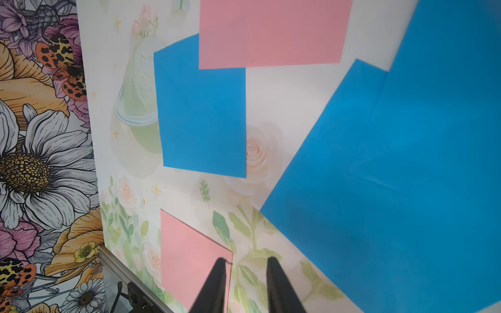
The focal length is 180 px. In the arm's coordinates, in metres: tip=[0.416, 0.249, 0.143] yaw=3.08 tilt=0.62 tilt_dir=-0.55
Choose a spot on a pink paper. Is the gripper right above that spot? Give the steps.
Pink paper: at (253, 33)
Spot straight below the gripper: (308, 191)
Offset right in the picture ≈ -0.073 m
Offset up in the picture ≈ 0.169 m
Picture right, in the arm's axes = (cos(yaw), sin(yaw)) = (cos(3.08), sin(3.08)) = (-0.998, 0.062)
Picture up, in the arm's axes = (-sin(yaw), cos(yaw)) = (-0.062, -0.998)
Move = offset right × picture right + offset up × picture up = -0.073 × (-0.998, 0.062) + 0.169 × (-0.062, -0.998) = (0.062, -0.173) m
New position = tip + move = (0.416, 0.249) + (0.062, -0.173) = (0.478, 0.076) m
Length of the move = √(0.062² + (-0.173)²) = 0.184 m
Lined up (within 0.02 m)? 0.184 ≥ 0.02, so no
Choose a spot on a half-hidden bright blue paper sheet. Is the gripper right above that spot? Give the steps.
Half-hidden bright blue paper sheet: at (201, 98)
Spot straight below the gripper: (308, 191)
Offset right in the picture ≈ -0.162 m
Offset up in the picture ≈ 0.107 m
Picture right, in the arm's axes = (cos(yaw), sin(yaw)) = (cos(3.08), sin(3.08)) = (-0.998, 0.062)
Picture up, in the arm's axes = (-sin(yaw), cos(yaw)) = (-0.062, -0.998)
Move = offset right × picture right + offset up × picture up = -0.162 × (-0.998, 0.062) + 0.107 × (-0.062, -0.998) = (0.155, -0.117) m
New position = tip + move = (0.416, 0.249) + (0.155, -0.117) = (0.571, 0.132) m
Length of the move = √(0.155² + (-0.117)²) = 0.194 m
Lined up (within 0.02 m)? 0.194 ≥ 0.02, so no
